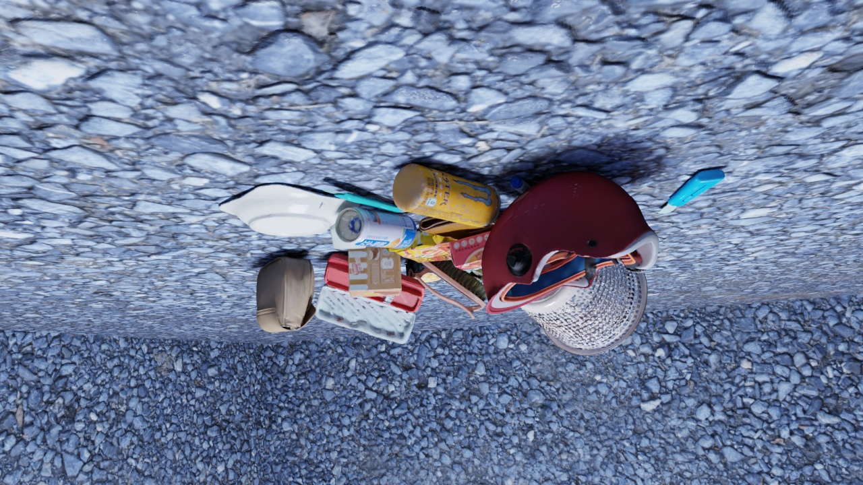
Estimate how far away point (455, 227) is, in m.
0.96
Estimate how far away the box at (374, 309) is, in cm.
123.6
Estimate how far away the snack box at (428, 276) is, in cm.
129.7
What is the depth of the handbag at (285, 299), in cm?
122.8
